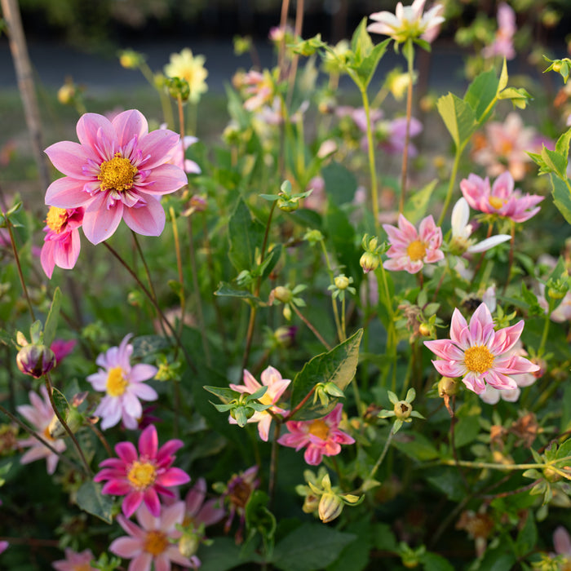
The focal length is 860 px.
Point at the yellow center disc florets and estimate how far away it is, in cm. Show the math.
Position in the image: (117, 174)
Edge pixels: (99, 186), (132, 165)
Apparent size = sqrt((132 - 99)^2 + (186 - 165)^2) = 39 px
Actual size: about 2.5 cm
Distance from the camera = focal length * actual size / apparent size = 860 * 2.5 / 39 = 55.1 cm
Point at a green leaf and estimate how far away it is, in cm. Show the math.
Position in the image: (325, 373)
Edge pixels: (295, 418), (362, 329)
Apparent size = sqrt((362 - 295)^2 + (418 - 329)^2) = 111 px
Actual size: about 7.5 cm
Distance from the camera = focal length * actual size / apparent size = 860 * 7.5 / 111 = 58.1 cm
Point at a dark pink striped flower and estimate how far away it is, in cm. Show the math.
Position in the image: (142, 472)
Edge pixels: (102, 493), (182, 445)
Apparent size = sqrt((182 - 102)^2 + (493 - 445)^2) = 93 px
Actual size: about 7.0 cm
Distance from the camera = focal length * actual size / apparent size = 860 * 7.0 / 93 = 64.7 cm
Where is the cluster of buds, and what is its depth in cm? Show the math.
Position in the image: (324, 496)
Edge pixels: (300, 484), (356, 505)
Apparent size = sqrt((356 - 300)^2 + (505 - 484)^2) = 60 px
Actual size: about 4.0 cm
Distance from the camera = focal length * actual size / apparent size = 860 * 4.0 / 60 = 57.3 cm
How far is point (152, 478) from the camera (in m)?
0.643
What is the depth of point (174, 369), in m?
0.655
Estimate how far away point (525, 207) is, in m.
0.637
